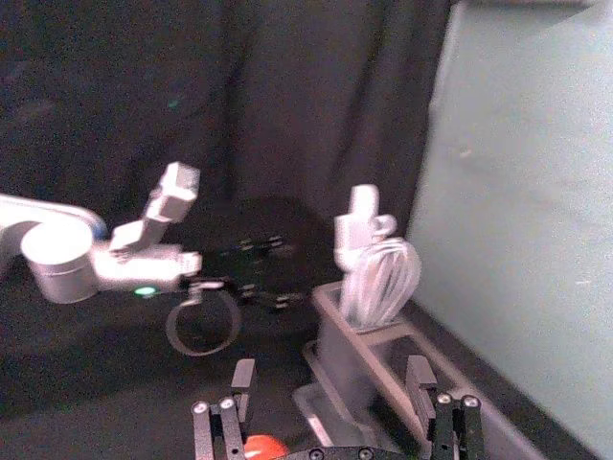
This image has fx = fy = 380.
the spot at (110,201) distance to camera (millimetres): 775
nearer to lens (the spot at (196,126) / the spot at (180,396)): spot at (180,396)
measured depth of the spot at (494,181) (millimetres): 798
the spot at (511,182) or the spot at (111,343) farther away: spot at (511,182)
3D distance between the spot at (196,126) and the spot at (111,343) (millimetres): 460
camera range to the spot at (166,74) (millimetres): 698
